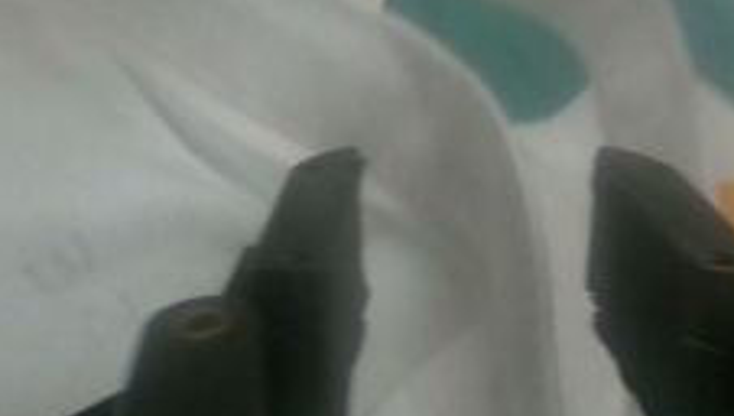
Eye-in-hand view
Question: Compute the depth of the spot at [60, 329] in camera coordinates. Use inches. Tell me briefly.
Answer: The camera is separated from the spot at [60, 329] by 4.9 inches.

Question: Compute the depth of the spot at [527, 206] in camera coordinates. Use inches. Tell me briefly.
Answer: The camera is separated from the spot at [527, 206] by 5.2 inches.

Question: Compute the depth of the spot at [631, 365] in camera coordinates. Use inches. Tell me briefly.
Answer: The camera is separated from the spot at [631, 365] by 3.3 inches.

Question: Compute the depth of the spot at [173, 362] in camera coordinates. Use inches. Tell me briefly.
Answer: The camera is separated from the spot at [173, 362] by 2.5 inches.

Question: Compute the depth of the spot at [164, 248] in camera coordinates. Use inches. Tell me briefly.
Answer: The camera is separated from the spot at [164, 248] by 5.4 inches.

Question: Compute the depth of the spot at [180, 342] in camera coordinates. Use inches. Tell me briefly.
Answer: The camera is separated from the spot at [180, 342] by 2.6 inches.

